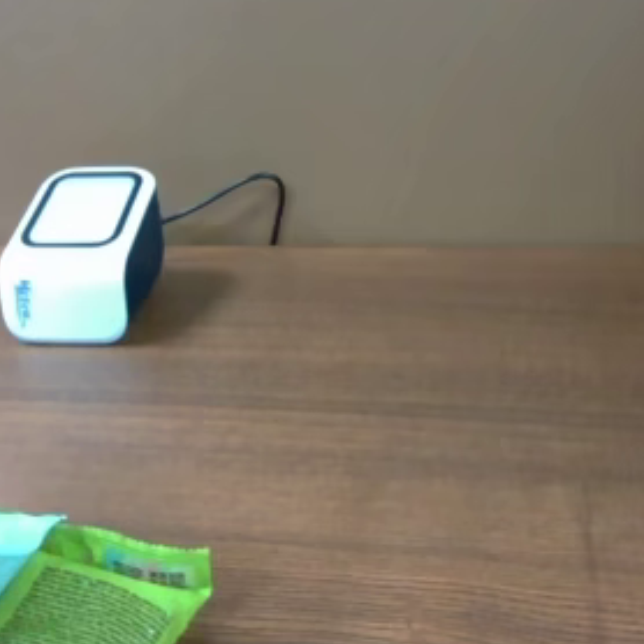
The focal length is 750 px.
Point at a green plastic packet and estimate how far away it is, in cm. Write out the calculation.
Pixel: (103, 598)
Endpoints: (1, 597), (181, 633)
Size in the image = √((181 - 1)² + (633 - 597)²) = 184 px
Actual size ≈ 6.4 cm
Depth = focal length × actual size / size in the image = 750 × 6.4 / 184 = 26.1 cm
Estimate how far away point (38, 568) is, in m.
0.272
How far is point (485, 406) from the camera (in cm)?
42.4
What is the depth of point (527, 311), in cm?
51.7
